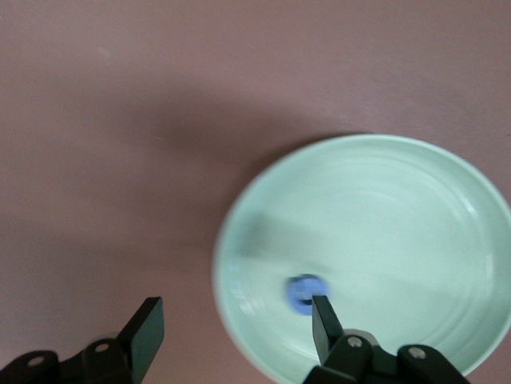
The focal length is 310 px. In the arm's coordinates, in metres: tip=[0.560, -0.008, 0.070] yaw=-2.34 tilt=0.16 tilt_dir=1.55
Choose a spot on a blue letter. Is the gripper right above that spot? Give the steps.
Blue letter: at (305, 293)
Going straight down, the gripper lands at: (251, 256)
Gap right in the picture ≈ 0.040 m
Gap up in the picture ≈ -0.027 m
Picture right, in the arm's axes = (cos(yaw), sin(yaw)) = (cos(-2.34), sin(-2.34)) = (-0.696, -0.718)
Picture up, in the arm's axes = (-sin(yaw), cos(yaw)) = (0.718, -0.696)
Move = gap right × picture right + gap up × picture up = 0.040 × (-0.696, -0.718) + (-0.027) × (0.718, -0.696) = (-0.047, -0.010) m
Goal = tip + move = (0.560, -0.008) + (-0.047, -0.010) = (0.513, -0.018) m
Length of the move = √((-0.047)² + (-0.010)²) = 0.048 m
Lined up (within 0.02 m)? 0.048 ≥ 0.02, so no
